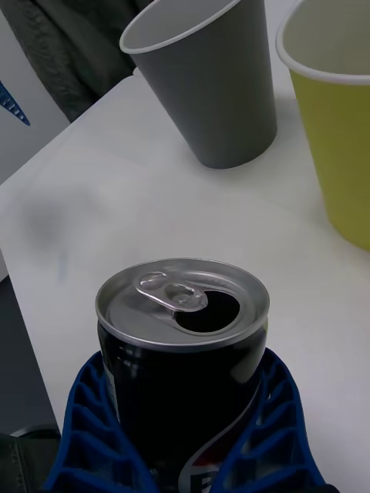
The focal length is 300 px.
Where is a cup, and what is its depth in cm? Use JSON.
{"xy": [215, 74], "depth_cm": 38.5}
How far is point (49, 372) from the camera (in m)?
0.431
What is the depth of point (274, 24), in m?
0.745
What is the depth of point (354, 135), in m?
0.217
